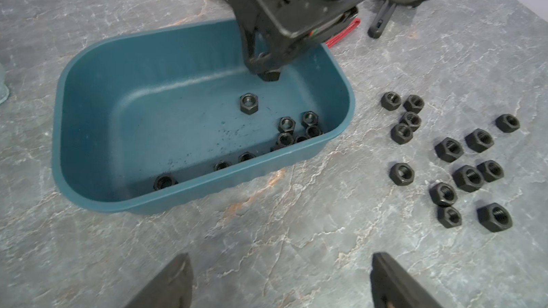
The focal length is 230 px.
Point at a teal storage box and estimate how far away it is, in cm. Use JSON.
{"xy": [149, 118], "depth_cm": 25.5}
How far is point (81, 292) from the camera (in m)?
0.179
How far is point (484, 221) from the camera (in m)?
0.233
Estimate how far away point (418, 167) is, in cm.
26.3
